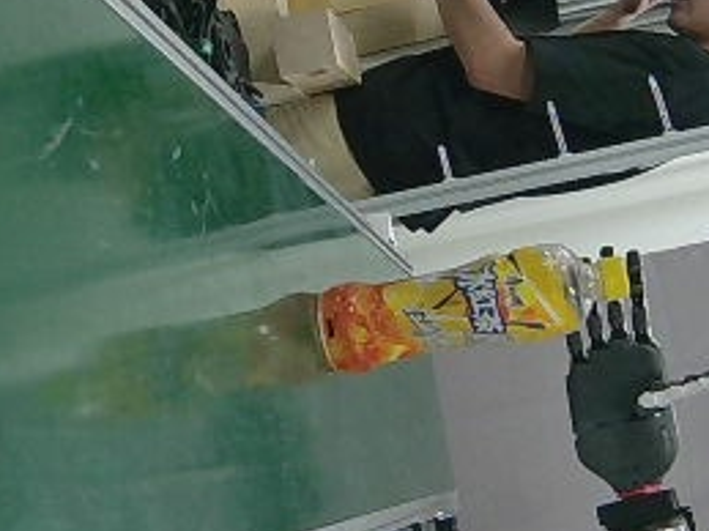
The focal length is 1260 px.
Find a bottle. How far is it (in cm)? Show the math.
Position in the image: (532, 294)
Edges: (465, 265), (479, 344)
Size in the image = sqrt((479 - 465)^2 + (344 - 265)^2) = 80 px
True size: about 6.2 cm
Depth = focal length * true size / size in the image = 1260 * 6.2 / 80 = 97.7 cm
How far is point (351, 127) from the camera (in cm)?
204.5
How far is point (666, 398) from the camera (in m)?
1.33
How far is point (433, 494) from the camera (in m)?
1.28
